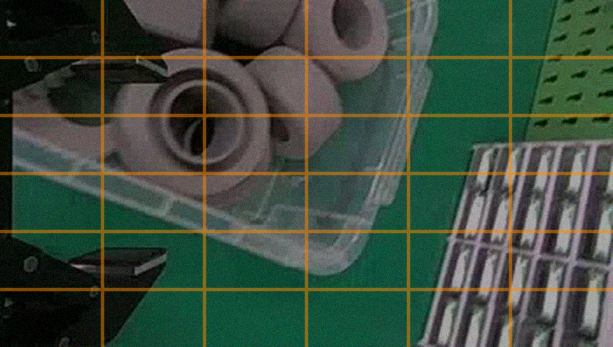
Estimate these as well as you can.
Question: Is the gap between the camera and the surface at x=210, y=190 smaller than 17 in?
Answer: Yes.

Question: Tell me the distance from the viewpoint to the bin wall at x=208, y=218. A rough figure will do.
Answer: 9 in.

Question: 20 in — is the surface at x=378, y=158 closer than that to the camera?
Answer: Yes.

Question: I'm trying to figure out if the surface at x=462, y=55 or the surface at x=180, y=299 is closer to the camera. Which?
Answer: The surface at x=180, y=299.

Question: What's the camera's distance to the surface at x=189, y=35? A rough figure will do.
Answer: 10 in.

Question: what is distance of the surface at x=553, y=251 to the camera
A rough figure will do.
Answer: 18 in.

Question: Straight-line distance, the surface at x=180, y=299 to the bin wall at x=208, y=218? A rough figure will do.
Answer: 7 in.

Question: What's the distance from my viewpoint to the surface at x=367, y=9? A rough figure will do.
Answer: 13 in.

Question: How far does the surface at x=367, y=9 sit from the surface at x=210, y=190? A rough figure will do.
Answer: 8 in.

